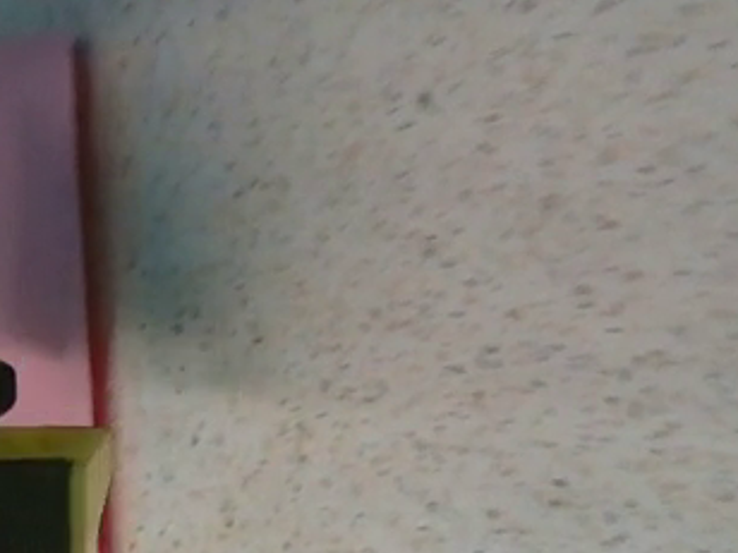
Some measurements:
**Could you work out the distance between pixel (x=557, y=324) and the paper at (x=10, y=209)? In m, please.**
0.204

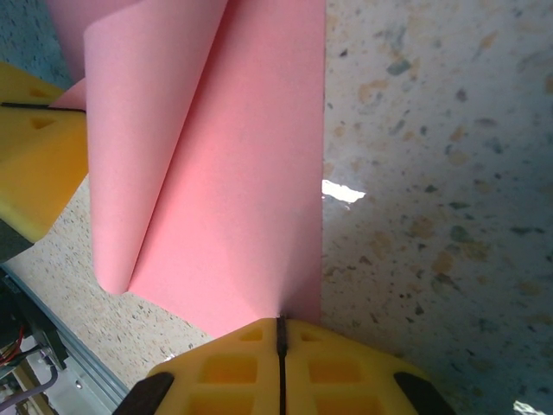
**Could you work out the distance between pixel (x=148, y=43) and the sheet at (x=233, y=199)? In m, please.**
0.038

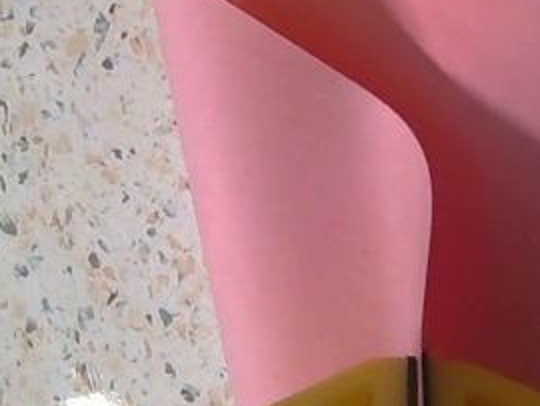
**Could you work out the distance between pixel (x=373, y=287) and pixel (x=69, y=335)? In m, please.**
0.062

